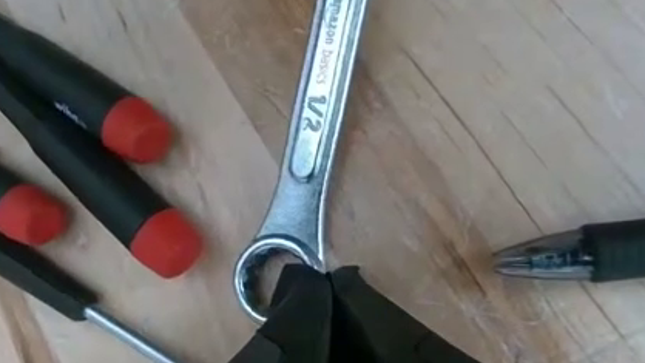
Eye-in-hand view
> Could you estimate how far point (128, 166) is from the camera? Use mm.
119
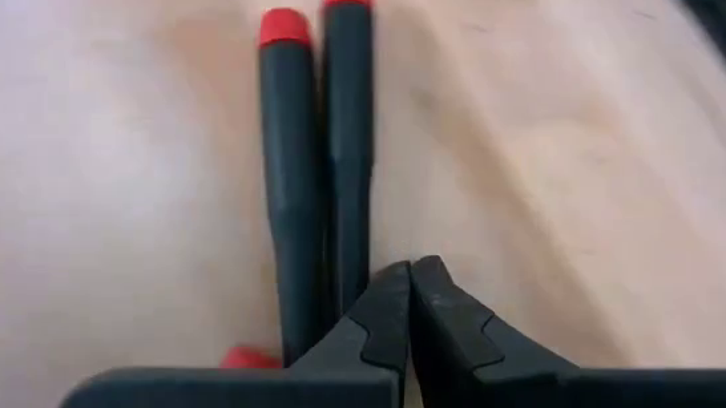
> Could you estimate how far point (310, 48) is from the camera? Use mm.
105
